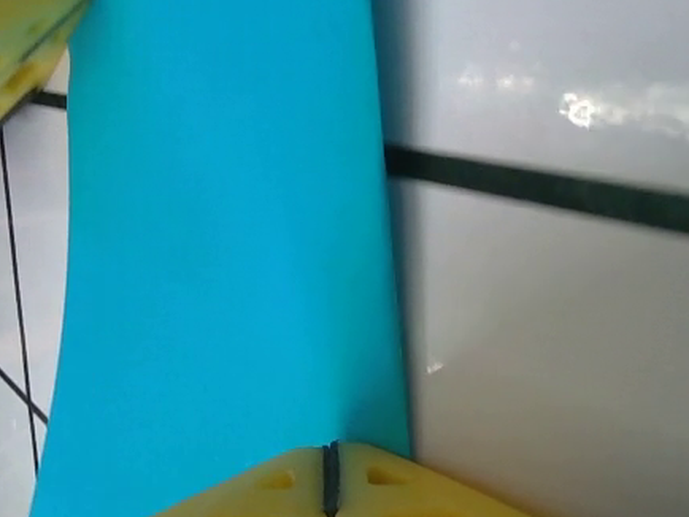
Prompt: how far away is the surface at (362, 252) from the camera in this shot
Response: 8.5 centimetres

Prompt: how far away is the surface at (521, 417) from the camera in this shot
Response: 7.3 centimetres

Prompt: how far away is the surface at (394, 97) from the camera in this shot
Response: 7.7 centimetres

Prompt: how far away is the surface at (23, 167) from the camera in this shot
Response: 16.8 centimetres

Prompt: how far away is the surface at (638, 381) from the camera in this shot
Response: 6.3 centimetres

